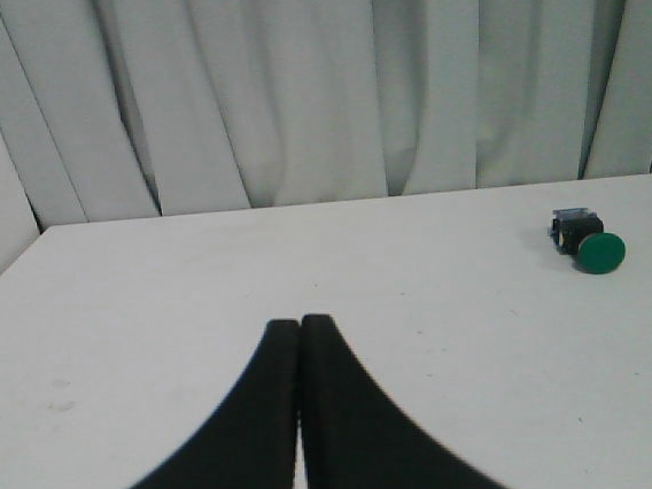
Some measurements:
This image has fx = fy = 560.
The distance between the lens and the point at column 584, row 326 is 18.6 inches.
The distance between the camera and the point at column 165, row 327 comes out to 21.1 inches.
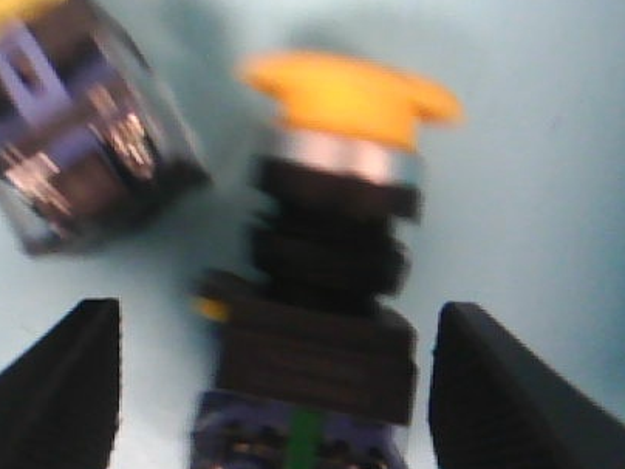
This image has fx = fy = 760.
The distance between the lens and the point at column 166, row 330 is 6.7 inches.
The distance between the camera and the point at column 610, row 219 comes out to 6.8 inches.
